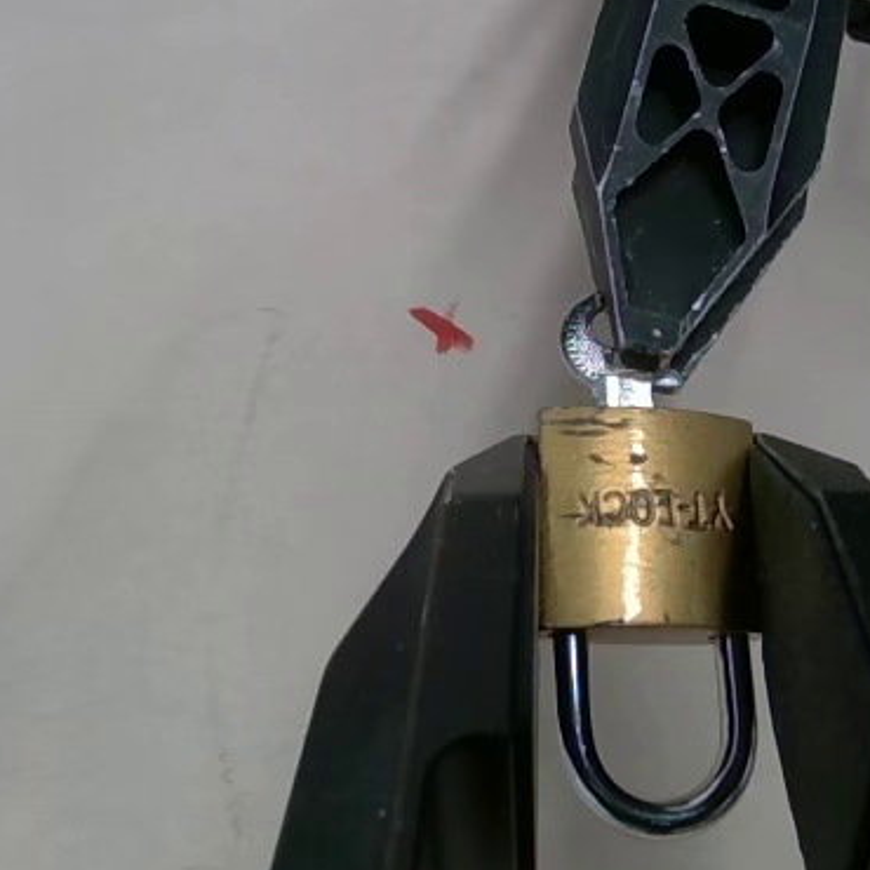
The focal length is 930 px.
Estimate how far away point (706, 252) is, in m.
0.099
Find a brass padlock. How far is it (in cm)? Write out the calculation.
Location: (643, 487)
Edges: (647, 411), (650, 630)
Size in the image = sqrt((650 - 647)^2 + (630 - 411)^2) = 219 px
Actual size ≈ 2.1 cm
Distance from the camera = focal length * actual size / size in the image = 930 * 2.1 / 219 = 8.9 cm
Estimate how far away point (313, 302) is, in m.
0.196
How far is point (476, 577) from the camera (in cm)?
7.1
